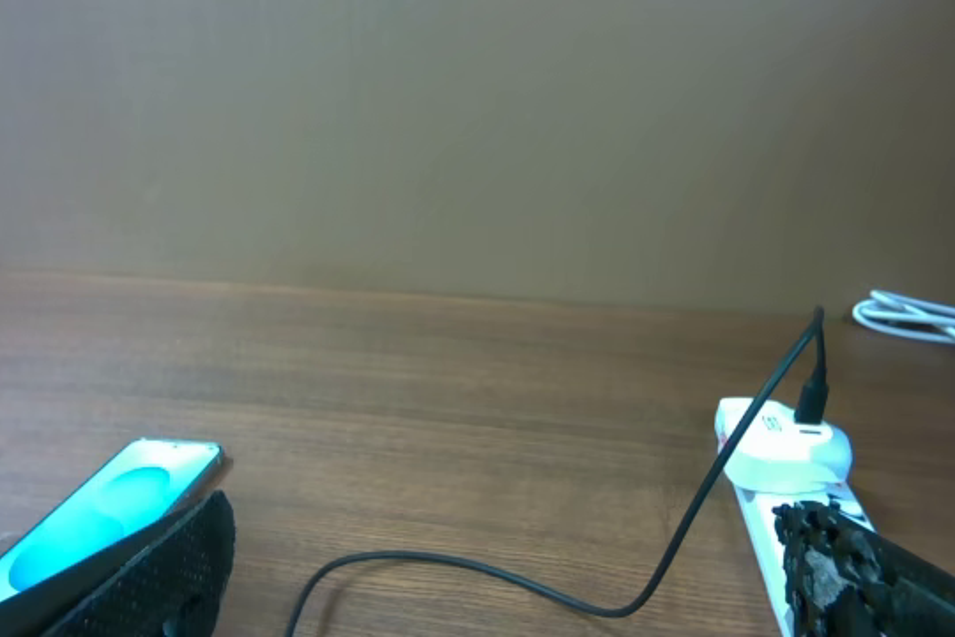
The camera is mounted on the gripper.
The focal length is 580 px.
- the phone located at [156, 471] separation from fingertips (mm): 352
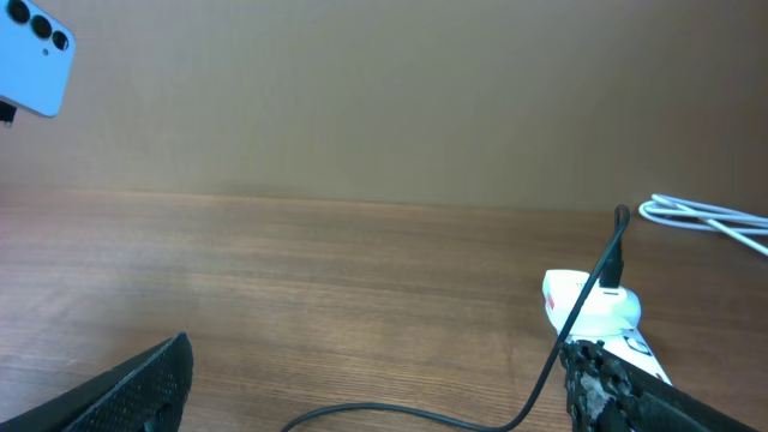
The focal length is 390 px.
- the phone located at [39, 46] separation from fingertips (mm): 322
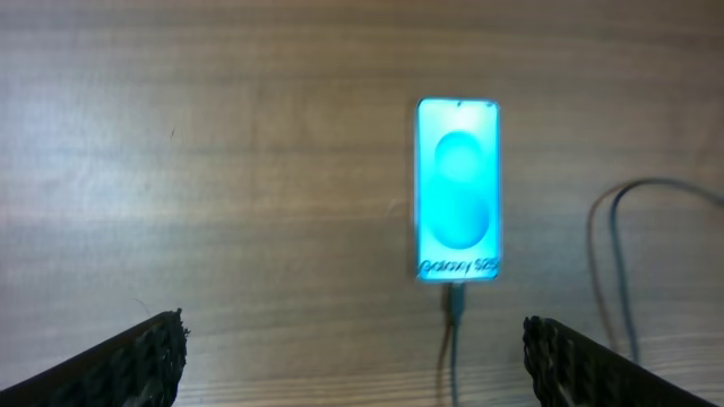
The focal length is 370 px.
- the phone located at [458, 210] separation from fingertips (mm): 213
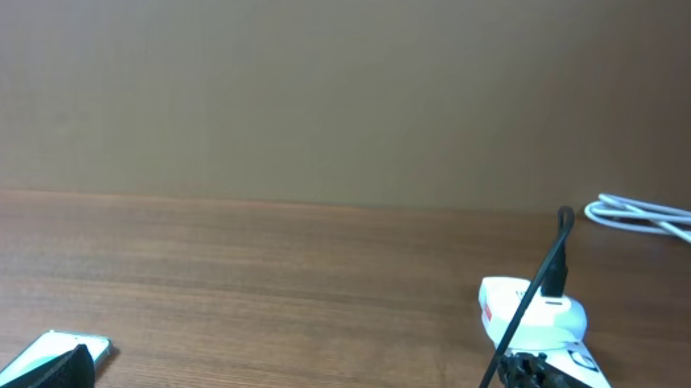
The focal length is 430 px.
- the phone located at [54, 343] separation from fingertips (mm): 344
